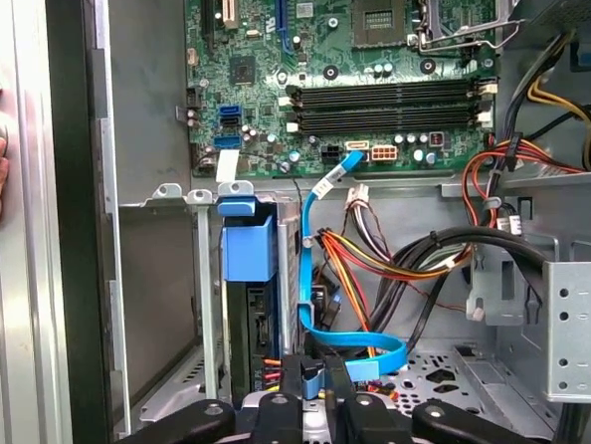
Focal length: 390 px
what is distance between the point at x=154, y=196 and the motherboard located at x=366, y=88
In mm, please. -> 197
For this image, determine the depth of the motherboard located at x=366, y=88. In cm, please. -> 31.3
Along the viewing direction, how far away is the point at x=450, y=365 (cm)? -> 30.8
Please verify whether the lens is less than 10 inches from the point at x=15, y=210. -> no
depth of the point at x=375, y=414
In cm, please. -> 10.1
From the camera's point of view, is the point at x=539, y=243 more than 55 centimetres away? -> no
